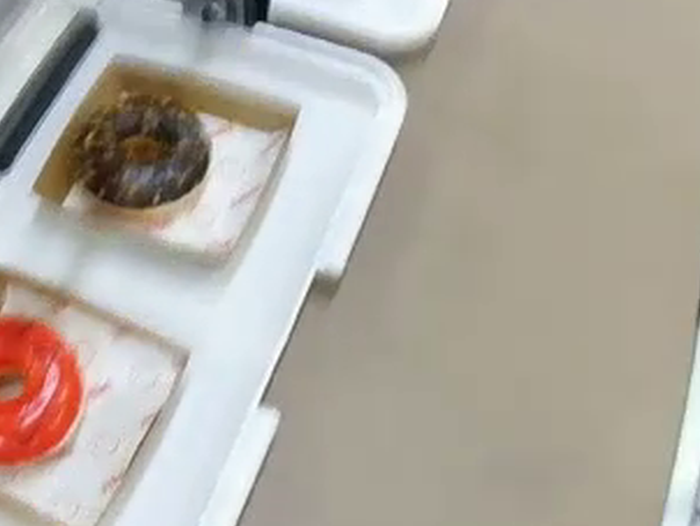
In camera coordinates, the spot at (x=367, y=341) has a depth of 525 mm.
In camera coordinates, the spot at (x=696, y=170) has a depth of 631 mm.
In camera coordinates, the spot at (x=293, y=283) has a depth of 526 mm.
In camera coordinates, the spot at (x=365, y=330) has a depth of 528 mm.
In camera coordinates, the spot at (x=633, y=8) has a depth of 718 mm.
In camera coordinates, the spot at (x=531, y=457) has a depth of 502 mm.
